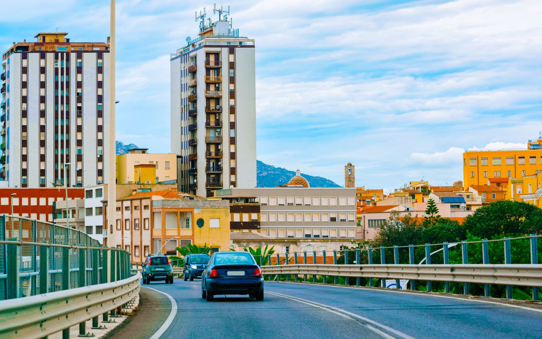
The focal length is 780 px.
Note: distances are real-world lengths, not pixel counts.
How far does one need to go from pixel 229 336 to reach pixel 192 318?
10.7 ft

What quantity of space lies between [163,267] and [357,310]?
2809cm

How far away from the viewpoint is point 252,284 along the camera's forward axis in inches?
765

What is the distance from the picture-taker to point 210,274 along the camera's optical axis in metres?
19.8

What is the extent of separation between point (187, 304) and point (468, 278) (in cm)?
683

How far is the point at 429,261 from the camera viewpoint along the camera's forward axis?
21.8m

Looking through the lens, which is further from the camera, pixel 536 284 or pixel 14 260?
pixel 536 284

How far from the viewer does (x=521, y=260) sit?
81.1 feet

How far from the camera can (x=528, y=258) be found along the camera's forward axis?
22.4m

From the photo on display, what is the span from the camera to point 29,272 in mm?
10148

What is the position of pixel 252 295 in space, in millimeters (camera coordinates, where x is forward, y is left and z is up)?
(19984, 484, -3225)

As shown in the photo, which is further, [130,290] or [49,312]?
[130,290]

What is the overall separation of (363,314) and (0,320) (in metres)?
8.60

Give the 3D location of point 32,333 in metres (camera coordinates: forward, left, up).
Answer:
(7.88, 2.40, -1.65)

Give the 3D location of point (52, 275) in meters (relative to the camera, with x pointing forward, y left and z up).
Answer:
(12.31, 3.43, -1.67)

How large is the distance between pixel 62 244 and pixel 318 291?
12.9m

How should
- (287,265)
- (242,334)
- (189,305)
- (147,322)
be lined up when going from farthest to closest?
(287,265) > (189,305) > (147,322) > (242,334)

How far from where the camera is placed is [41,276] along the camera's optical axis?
9562 mm

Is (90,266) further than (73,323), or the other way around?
(90,266)

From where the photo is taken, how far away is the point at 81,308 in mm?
10258

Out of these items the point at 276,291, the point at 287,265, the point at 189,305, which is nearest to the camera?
the point at 189,305

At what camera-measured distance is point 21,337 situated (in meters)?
7.50

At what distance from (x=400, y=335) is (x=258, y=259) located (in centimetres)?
4106
